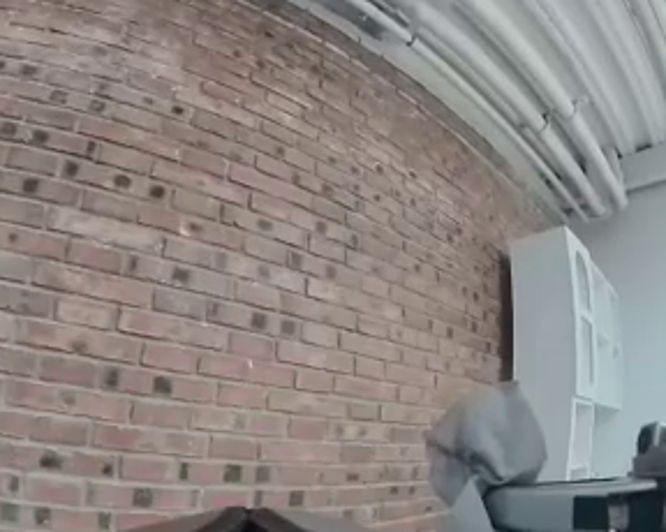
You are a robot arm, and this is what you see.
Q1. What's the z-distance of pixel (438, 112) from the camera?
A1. about 165.9 centimeters

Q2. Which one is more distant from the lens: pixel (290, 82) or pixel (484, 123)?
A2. pixel (484, 123)

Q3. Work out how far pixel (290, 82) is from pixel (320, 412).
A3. about 98.5 centimeters

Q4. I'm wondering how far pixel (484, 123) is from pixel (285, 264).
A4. about 156.0 centimeters

